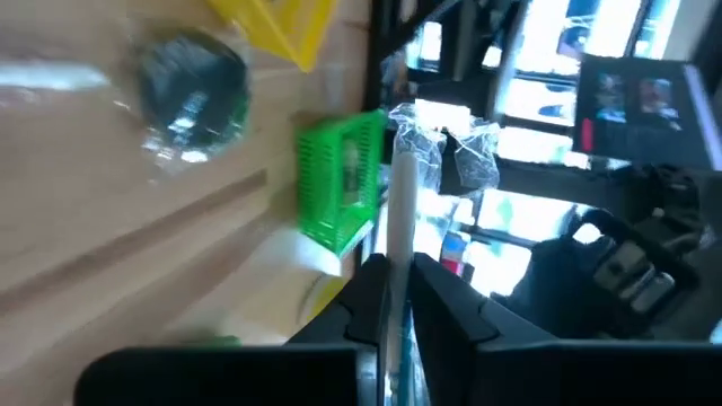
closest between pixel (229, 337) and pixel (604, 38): pixel (229, 337)
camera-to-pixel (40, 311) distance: 0.189 m
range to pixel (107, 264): 0.218 m
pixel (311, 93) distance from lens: 0.385 m
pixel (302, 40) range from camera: 0.271 m
